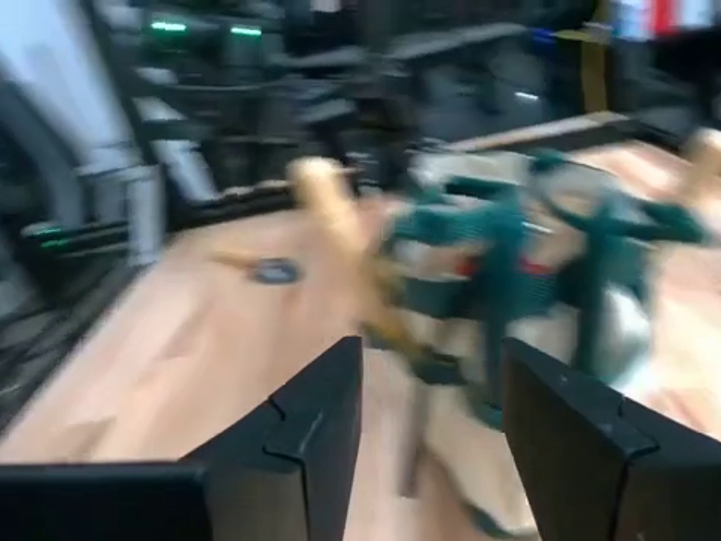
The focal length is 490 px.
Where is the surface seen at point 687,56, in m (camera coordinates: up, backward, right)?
(1.194, -2.584, 1.820)

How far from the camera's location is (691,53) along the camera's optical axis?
2564 millimetres

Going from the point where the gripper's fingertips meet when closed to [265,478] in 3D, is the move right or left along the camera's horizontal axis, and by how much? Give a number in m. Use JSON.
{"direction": "left", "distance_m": 0.026}

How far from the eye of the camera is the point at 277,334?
449 millimetres

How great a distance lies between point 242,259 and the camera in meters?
0.607

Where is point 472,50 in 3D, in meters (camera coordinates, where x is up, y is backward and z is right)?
(0.597, -1.304, 0.305)

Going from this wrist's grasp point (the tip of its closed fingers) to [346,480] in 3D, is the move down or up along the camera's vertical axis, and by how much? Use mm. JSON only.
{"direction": "down", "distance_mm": 18}

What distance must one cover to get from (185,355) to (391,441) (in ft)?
0.756

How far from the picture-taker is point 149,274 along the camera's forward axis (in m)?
0.644

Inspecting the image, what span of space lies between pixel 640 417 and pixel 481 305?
101 mm

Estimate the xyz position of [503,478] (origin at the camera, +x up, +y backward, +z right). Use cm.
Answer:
(-11.5, -26.4, 7.9)

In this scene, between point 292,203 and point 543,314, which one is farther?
point 292,203

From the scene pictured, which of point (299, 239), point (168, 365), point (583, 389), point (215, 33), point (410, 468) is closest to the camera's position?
point (583, 389)

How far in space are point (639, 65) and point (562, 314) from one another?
3.705 metres

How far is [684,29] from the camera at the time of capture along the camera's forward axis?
6.637 feet

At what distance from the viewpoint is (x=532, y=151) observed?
727 millimetres

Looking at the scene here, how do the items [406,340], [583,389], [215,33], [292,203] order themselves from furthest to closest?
[292,203]
[215,33]
[406,340]
[583,389]

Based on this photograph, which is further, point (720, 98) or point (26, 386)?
point (720, 98)

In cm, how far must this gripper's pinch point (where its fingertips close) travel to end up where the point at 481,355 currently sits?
7.3

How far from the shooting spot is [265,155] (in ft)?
1.936

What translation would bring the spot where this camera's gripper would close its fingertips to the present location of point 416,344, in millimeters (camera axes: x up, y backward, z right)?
(-11, -88, 5)

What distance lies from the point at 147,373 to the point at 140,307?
147 mm

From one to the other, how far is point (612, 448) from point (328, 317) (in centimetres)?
40.1

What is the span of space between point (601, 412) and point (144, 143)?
760 millimetres

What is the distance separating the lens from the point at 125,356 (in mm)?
472

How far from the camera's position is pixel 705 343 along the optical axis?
1.039 feet

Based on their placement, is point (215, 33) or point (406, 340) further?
point (215, 33)
